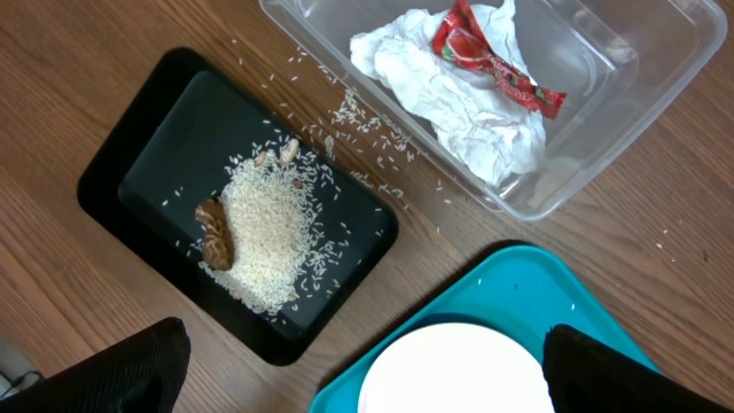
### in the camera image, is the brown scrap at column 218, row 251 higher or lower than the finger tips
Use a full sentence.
In the camera image, the brown scrap at column 218, row 251 appears higher than the finger tips.

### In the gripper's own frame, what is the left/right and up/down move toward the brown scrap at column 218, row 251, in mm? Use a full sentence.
To line the gripper up with the brown scrap at column 218, row 251 in its own frame, it should move 147 mm to the left and 125 mm down.

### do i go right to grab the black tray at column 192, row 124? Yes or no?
No

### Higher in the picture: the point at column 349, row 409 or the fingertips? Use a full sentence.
The fingertips are higher in the picture.

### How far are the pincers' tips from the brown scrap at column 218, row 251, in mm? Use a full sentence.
Distance from the claw tips to the brown scrap at column 218, row 251 is estimated at 304 mm.

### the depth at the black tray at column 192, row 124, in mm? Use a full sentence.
The z-distance from the camera to the black tray at column 192, row 124 is 375 mm.

